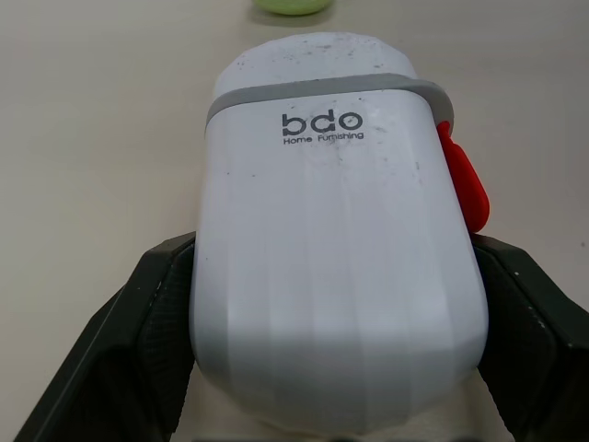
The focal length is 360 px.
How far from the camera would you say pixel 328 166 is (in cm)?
8.0

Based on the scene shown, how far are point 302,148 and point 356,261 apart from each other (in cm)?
3.0

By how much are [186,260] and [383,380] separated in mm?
48

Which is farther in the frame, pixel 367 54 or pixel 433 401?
pixel 367 54

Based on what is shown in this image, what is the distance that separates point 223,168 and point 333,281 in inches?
1.51

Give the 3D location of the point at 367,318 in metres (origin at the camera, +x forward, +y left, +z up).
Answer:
(0.063, -0.013, -0.017)

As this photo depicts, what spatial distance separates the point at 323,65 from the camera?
10.0 centimetres

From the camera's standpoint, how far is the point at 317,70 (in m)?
0.099

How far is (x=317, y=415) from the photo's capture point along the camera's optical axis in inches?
2.56

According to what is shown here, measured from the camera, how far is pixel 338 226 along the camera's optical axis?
0.238 feet

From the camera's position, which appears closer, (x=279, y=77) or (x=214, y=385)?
(x=214, y=385)

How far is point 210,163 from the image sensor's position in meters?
0.091

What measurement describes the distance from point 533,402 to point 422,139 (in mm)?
57

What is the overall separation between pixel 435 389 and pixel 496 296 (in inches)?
0.90

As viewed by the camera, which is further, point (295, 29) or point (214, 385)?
point (295, 29)

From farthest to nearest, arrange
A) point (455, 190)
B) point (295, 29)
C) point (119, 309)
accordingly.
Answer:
point (295, 29) → point (455, 190) → point (119, 309)

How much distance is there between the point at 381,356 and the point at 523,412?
0.029 meters

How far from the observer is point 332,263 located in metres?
0.068

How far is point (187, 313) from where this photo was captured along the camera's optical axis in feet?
0.258

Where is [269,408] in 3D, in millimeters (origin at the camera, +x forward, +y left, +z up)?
(67, 5, -35)

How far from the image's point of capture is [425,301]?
0.211 ft

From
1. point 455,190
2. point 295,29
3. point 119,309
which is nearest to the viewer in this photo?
point 119,309

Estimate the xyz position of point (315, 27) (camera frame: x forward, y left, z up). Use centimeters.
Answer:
(18.6, -1.0, 10.1)
